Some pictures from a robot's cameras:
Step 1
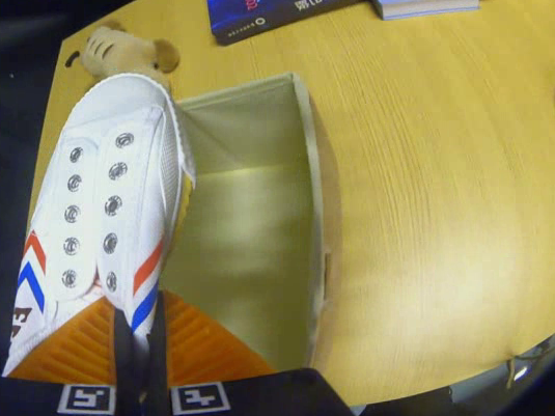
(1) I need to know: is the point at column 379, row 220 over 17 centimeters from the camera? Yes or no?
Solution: Yes.
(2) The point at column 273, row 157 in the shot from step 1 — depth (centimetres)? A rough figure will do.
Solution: Roughly 35 centimeters.
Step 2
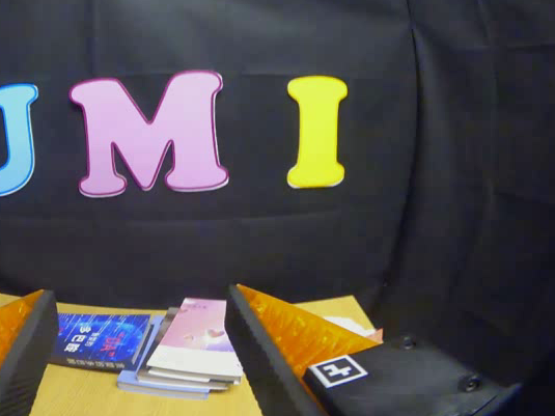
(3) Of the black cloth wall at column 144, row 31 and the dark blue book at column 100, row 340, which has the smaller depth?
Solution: The dark blue book.
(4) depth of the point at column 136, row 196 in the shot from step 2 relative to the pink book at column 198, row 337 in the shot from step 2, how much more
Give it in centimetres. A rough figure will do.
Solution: Roughly 19 centimeters.
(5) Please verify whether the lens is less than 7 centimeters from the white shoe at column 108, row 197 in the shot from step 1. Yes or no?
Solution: No.
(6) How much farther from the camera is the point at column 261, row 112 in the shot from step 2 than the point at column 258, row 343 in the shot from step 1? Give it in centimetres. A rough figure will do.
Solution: 47 centimeters.
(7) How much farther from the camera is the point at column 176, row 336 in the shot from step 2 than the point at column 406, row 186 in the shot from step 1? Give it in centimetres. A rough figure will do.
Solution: 23 centimeters.
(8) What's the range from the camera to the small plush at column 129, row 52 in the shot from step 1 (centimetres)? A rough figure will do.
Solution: Roughly 43 centimeters.
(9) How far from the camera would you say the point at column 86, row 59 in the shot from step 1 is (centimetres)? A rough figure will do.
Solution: Roughly 49 centimeters.
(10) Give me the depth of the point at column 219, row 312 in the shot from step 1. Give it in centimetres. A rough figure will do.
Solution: Roughly 35 centimeters.
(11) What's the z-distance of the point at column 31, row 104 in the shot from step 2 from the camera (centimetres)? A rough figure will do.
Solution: Roughly 62 centimeters.
